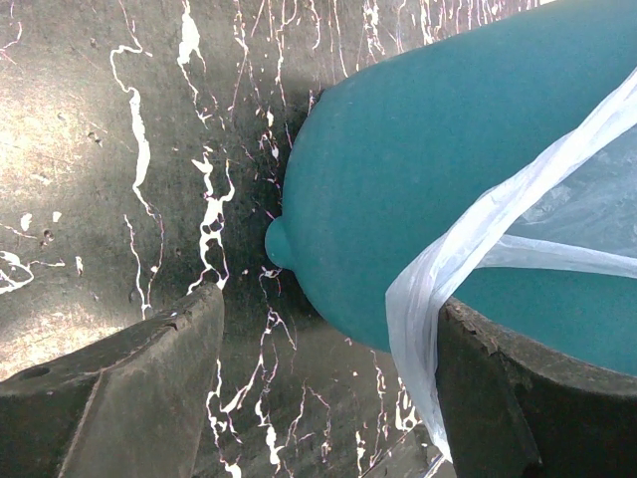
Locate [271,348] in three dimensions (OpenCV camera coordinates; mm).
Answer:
(-32, 74, 293)

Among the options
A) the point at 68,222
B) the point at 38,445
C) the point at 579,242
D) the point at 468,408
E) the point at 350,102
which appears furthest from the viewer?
the point at 350,102

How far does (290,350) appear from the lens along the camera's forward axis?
30.6cm

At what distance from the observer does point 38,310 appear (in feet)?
0.620

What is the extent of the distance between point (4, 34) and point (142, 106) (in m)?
0.061

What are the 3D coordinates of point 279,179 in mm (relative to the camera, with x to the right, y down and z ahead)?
(-26, -40, 293)

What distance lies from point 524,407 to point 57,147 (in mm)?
205

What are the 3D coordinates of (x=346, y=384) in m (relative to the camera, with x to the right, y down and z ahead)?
(0.024, 0.121, 0.356)

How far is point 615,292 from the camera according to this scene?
0.537 feet

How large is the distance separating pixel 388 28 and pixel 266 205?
21.9 cm

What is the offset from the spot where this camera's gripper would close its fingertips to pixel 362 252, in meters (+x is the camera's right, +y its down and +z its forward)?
(0.021, -0.012, 0.065)

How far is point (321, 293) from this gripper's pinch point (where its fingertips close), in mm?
102

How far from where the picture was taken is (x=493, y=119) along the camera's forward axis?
0.175m

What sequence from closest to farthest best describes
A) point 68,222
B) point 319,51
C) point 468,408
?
point 468,408 → point 68,222 → point 319,51

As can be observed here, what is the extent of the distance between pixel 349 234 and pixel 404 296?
8.4 centimetres

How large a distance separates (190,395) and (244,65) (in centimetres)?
21.5

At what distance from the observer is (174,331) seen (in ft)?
0.336

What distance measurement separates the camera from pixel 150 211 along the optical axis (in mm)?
226

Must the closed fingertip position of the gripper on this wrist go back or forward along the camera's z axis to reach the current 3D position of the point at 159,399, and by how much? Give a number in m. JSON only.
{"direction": "back", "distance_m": 0.055}

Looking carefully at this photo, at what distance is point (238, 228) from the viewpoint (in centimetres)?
26.9

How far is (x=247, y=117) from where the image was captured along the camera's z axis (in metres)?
0.271

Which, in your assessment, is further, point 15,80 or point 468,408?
point 15,80

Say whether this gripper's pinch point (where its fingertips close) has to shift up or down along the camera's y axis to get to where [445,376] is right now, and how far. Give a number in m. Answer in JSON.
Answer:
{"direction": "down", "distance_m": 0.020}

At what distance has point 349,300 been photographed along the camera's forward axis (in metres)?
0.233

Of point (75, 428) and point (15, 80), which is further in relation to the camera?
point (15, 80)

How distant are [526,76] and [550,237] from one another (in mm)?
66

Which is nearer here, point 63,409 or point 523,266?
point 63,409
